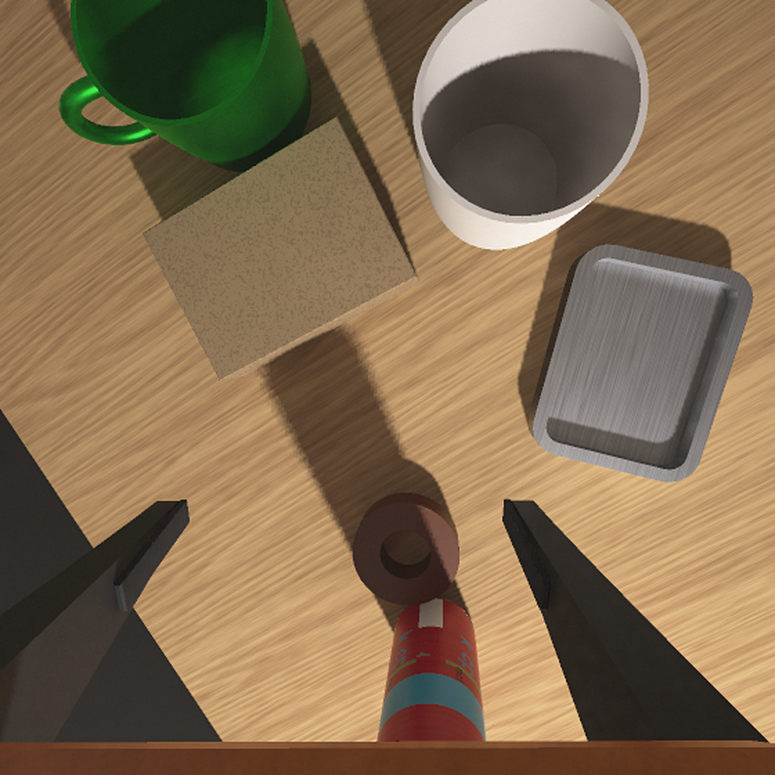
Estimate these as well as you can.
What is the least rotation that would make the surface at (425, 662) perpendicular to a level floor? 0°
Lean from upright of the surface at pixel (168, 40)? 5°
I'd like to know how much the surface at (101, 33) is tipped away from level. 89°
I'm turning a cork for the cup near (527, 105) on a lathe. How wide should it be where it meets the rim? 0.08 metres
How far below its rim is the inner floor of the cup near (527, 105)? 0.10 metres
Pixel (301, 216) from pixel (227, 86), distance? 0.11 metres
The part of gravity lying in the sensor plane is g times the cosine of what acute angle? 81°
